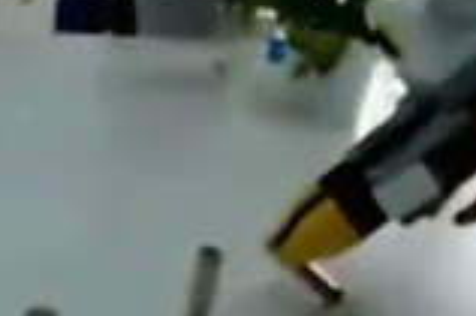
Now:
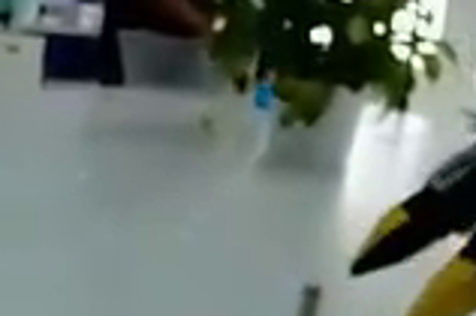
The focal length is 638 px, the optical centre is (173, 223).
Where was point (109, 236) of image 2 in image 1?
[122, 172]
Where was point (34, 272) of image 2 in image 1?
[46, 202]
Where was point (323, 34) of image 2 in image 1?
out of view
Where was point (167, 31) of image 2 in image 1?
out of view
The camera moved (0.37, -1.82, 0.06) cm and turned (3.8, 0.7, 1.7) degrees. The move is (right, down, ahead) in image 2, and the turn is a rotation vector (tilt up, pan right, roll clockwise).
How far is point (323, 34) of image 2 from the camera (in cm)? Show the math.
Same point in image 1: out of view, so can't triangulate
Estimated depth: about 90.6 cm
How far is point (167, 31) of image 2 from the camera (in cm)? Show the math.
Same point in image 1: out of view, so can't triangulate
Estimated depth: about 148.5 cm
